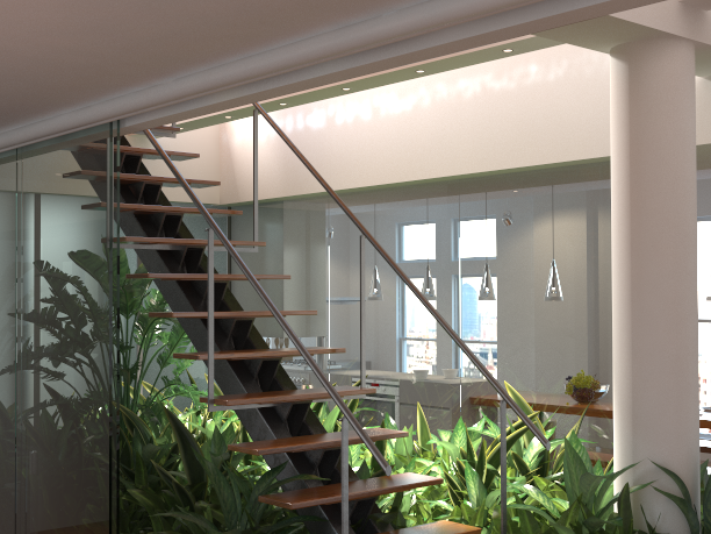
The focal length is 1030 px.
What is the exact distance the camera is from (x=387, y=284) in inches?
257

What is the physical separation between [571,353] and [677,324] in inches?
58.0

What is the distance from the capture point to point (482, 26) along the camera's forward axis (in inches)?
107

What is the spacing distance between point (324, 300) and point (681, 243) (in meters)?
3.33

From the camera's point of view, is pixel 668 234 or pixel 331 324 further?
pixel 331 324

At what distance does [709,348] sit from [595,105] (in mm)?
5489

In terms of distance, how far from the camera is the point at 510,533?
4147mm

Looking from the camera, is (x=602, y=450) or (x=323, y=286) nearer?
(x=602, y=450)

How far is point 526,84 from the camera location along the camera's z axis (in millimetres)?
5505

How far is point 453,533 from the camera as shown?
388 centimetres

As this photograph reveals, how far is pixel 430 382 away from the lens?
6215 mm

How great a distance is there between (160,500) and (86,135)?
1.66 m

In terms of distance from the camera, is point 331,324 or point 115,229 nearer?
point 115,229

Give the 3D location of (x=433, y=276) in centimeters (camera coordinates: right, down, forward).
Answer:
(47, 6, 621)

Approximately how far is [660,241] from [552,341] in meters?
1.62

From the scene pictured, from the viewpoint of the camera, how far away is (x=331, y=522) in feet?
12.6

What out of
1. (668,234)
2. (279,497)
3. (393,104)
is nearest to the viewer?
(279,497)

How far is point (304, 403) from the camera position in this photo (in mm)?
4204

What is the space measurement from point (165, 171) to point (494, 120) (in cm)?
274

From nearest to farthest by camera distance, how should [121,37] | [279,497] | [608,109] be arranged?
[121,37] < [279,497] < [608,109]

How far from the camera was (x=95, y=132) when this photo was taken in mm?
4227

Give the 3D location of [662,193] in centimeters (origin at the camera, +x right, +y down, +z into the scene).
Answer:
(119, -28, 400)

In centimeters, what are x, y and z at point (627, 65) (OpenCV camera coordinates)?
(107, -79, 407)
